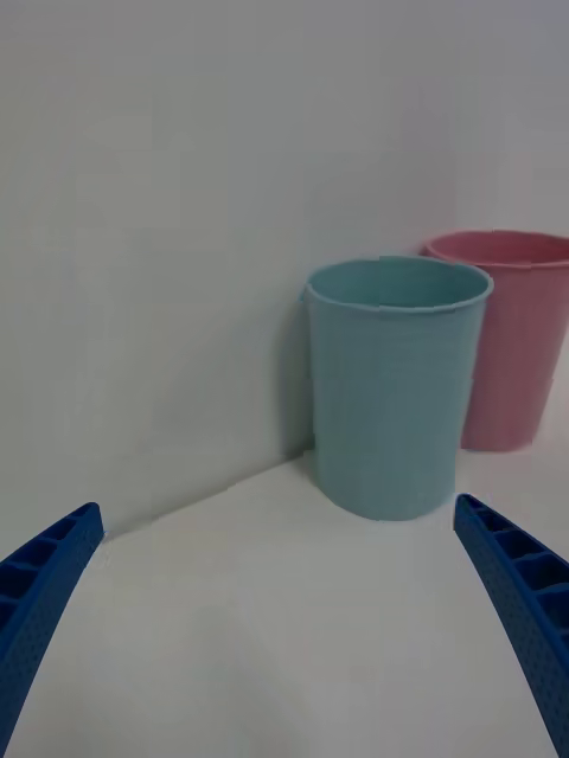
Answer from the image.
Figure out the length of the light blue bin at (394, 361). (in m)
0.263
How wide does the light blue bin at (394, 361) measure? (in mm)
148
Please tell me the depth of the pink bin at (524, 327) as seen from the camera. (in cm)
47.7
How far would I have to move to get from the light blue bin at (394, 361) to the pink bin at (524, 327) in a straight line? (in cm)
19.2
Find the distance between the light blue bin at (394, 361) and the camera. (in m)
0.376
